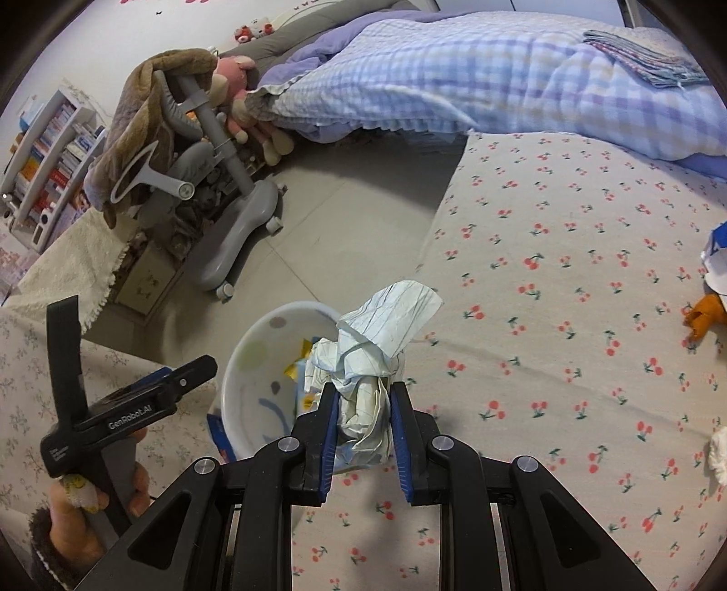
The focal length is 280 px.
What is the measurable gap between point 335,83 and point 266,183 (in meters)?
0.600

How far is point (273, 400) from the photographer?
1.208ft

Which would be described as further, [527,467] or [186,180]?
[186,180]

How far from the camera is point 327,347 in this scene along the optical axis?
0.137 metres

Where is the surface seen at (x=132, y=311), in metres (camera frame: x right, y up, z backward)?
(-1.419, 0.051, -1.273)

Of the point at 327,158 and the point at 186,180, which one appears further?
the point at 327,158

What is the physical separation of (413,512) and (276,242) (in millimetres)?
1010

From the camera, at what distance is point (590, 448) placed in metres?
0.118

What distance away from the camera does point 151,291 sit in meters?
1.305

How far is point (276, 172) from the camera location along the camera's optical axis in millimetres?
1361

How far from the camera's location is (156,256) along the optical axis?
124.5 centimetres

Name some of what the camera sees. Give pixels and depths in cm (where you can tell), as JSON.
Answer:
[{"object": "orange scrap", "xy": [707, 314]}, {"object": "bin", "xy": [255, 359], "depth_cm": 33.5}, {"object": "cherry-print sheet", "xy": [568, 273], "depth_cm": 17.3}]

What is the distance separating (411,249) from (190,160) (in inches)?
31.38

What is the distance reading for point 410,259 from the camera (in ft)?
2.206

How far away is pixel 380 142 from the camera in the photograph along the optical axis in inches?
40.61

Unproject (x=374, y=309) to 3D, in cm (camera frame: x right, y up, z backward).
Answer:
(0.4, 0.5, -12.8)

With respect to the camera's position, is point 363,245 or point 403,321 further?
point 363,245

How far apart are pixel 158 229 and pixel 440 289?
1.699 m
